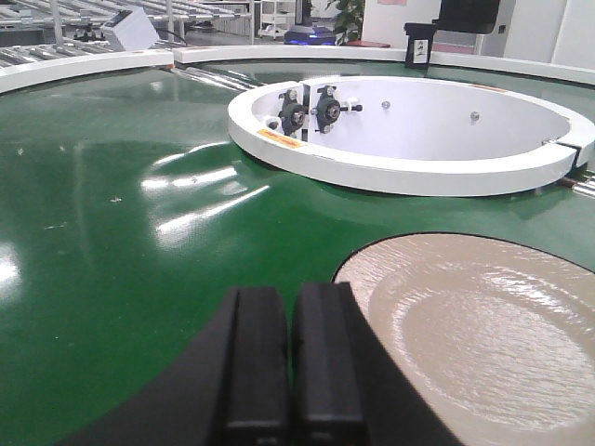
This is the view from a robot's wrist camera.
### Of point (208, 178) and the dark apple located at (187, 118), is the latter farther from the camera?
No dark apple in this image.

### Find the disk and give the pixel.
(482, 334)

